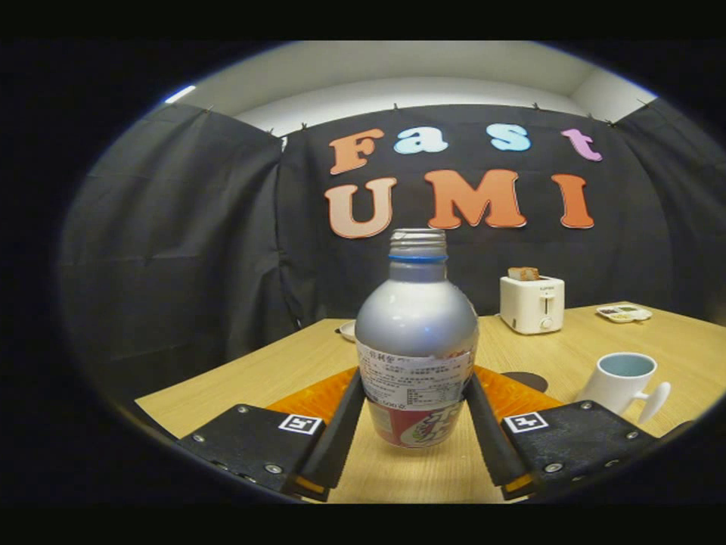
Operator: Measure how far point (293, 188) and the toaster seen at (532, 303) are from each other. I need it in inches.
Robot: 44.0
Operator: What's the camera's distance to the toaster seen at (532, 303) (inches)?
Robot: 18.7
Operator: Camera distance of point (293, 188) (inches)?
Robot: 43.8
